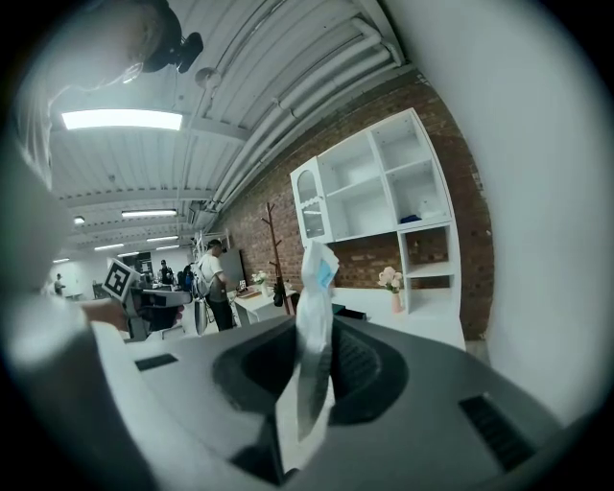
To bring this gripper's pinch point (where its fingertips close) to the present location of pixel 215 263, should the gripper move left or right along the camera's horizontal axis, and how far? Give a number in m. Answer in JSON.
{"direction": "left", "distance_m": 1.211}

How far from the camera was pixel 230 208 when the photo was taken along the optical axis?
298.3 cm

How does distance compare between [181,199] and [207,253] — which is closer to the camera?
[207,253]

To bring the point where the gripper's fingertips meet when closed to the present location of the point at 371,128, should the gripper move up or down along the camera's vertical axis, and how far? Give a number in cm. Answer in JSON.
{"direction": "up", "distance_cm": 75.5}

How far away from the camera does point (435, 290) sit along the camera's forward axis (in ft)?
2.63

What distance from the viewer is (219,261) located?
172.6 cm

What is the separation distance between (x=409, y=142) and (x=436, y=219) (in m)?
0.60

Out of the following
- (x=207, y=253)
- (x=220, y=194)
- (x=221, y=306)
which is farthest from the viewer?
(x=220, y=194)

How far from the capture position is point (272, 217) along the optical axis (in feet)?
6.31

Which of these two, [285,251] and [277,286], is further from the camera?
[285,251]

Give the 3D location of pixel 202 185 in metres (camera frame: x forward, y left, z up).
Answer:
(2.529, 2.279, 1.272)

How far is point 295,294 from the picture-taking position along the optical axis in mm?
1754

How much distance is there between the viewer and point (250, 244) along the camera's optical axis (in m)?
2.46

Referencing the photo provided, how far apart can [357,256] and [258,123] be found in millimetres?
1999

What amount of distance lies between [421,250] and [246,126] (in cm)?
233.8

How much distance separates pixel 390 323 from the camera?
69.0 cm

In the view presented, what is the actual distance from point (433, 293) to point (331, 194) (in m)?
0.97

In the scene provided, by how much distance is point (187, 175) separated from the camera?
202.9 cm

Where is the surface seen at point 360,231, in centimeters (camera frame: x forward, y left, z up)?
(108.6, -38.3, 10.8)

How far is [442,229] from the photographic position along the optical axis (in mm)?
760

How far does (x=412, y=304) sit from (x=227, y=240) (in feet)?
11.45

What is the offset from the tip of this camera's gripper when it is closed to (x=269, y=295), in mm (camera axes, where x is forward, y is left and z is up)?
(1591, 505, -567)

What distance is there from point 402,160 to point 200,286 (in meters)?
2.29

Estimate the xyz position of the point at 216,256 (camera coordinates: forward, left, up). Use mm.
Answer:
(1808, 1311, -152)

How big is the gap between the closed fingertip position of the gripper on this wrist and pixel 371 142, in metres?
0.98

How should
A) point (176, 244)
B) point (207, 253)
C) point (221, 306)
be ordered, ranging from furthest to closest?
point (176, 244), point (207, 253), point (221, 306)

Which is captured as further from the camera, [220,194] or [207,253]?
[220,194]
